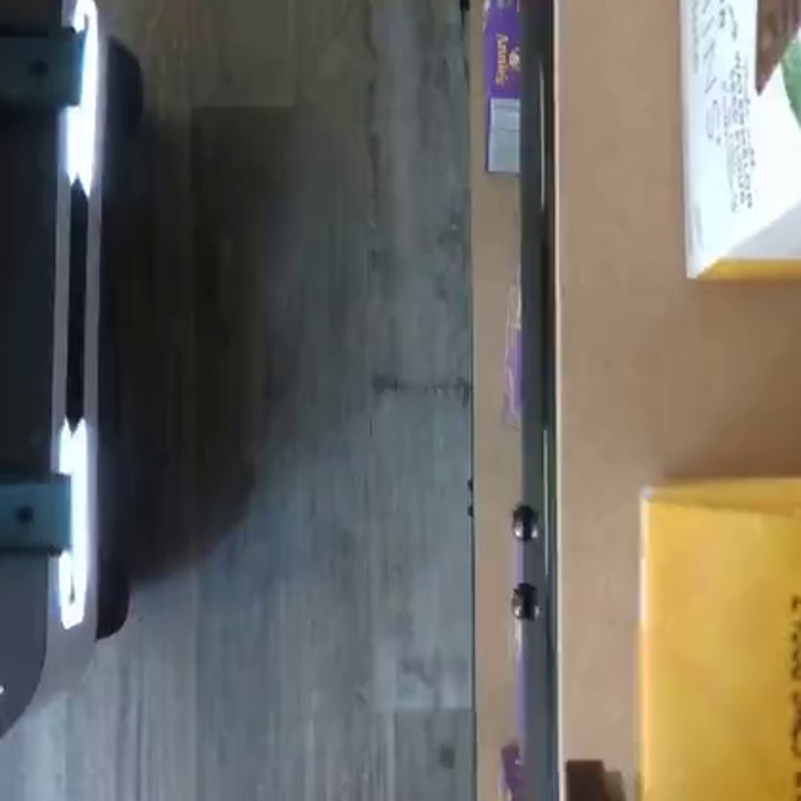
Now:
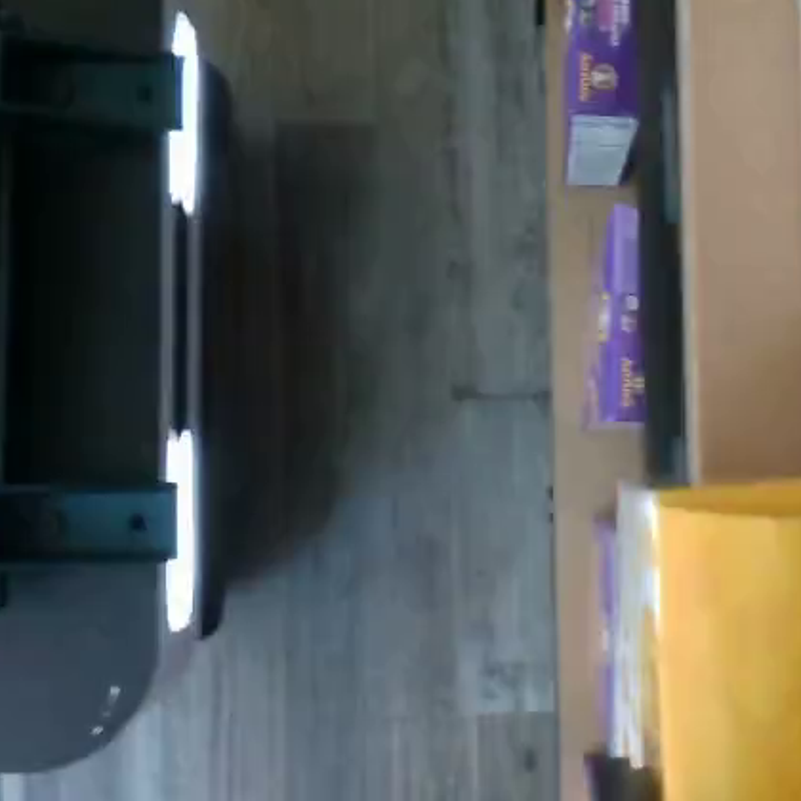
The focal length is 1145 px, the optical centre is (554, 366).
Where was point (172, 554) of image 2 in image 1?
[64, 548]
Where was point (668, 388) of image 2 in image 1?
[543, 363]
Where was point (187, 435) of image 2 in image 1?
[83, 425]
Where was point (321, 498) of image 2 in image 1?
[235, 492]
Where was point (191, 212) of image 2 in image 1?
[90, 193]
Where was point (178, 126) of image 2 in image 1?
[74, 103]
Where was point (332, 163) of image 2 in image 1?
[250, 147]
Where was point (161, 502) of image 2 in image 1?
[52, 494]
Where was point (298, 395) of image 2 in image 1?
[212, 386]
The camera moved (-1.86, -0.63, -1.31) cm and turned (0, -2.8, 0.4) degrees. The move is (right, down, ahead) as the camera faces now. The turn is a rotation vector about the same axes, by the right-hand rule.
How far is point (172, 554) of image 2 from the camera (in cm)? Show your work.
Match in image 1: (64, 548)
Lens distortion: small
Corrected for the turn = (64, 548) rotated by (0, 2.8, -0.4) degrees = (130, 548)
Parallax in x = 130 − 172 = -42 px
Pixels from centre = 130 − 554 = -424 px
Depth = (focal length × move right − pixels from centre × move ahead) ÷ parallax = (1145 × (-1.86) − (-424) × (-1.31)) ÷ (-42) = (-2129.7 − 555.44) ÷ (-42) = -2685.14 ÷ (-42) = 63.9 cm
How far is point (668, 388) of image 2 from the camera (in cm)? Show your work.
Match in image 1: (543, 363)
Lens distortion: small
Corrected for the turn = (543, 363) rotated by (0, 2.8, -0.4) degrees = (599, 363)
Parallax in x = 599 − 668 = -69 px
Pixels from centre = 599 − 554 = 45 px
Depth = (focal length × move right − pixels from centre × move ahead) ÷ parallax = (1145 × (-1.86) − 45 × (-1.31)) ÷ (-69) = (-2129.7 − (-58.95)) ÷ (-69) = -2070.75 ÷ (-69) = 30.0 cm
